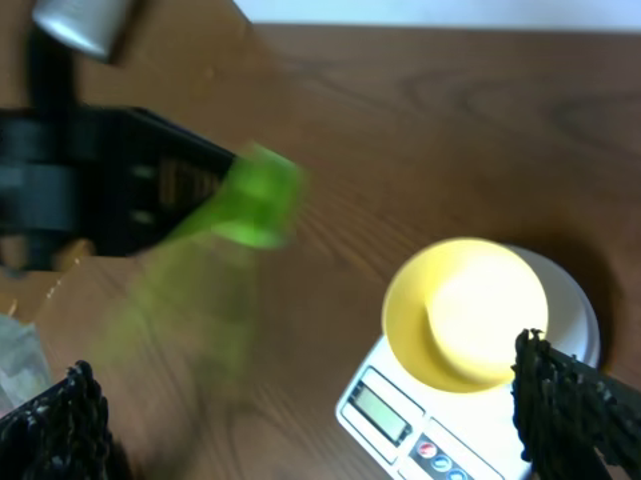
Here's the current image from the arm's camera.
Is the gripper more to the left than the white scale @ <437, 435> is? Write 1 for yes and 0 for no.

1

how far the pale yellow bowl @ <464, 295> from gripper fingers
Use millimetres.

304 millimetres.

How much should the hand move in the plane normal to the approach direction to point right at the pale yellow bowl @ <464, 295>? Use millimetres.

Right 142 millimetres and down 123 millimetres.

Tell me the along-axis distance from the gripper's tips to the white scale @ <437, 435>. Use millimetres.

179 millimetres.

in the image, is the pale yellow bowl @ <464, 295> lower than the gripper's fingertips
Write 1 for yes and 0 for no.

0.

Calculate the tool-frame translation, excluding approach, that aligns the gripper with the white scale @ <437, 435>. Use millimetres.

Right 116 millimetres and down 218 millimetres.

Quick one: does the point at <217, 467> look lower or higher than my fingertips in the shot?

Lower.

